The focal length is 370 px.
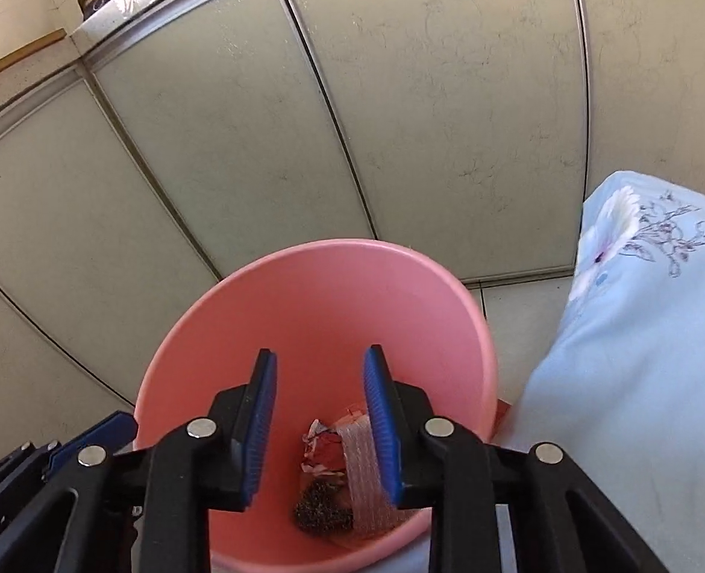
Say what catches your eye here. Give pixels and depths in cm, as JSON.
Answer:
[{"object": "dark scrubber wad", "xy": [322, 512], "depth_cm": 30.3}]

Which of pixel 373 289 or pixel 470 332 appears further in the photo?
pixel 373 289

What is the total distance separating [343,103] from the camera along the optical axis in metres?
0.49

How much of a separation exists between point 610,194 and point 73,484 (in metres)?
0.33

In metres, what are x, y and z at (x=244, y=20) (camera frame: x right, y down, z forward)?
(-0.141, -0.362, 0.396)

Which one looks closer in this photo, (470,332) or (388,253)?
(470,332)

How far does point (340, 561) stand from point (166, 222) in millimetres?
688

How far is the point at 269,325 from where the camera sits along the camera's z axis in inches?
11.67

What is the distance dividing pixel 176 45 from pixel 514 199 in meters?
0.60

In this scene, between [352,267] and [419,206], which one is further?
[419,206]

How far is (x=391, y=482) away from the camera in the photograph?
0.247 ft

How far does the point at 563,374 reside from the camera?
0.509 feet

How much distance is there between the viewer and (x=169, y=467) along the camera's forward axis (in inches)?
2.48

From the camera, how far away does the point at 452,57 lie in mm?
416

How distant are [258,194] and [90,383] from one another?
0.43 m

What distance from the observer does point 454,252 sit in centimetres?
68.1

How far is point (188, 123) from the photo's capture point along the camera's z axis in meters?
0.53

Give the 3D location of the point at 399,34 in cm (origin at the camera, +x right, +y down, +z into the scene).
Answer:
(6.9, -32.6, 40.1)
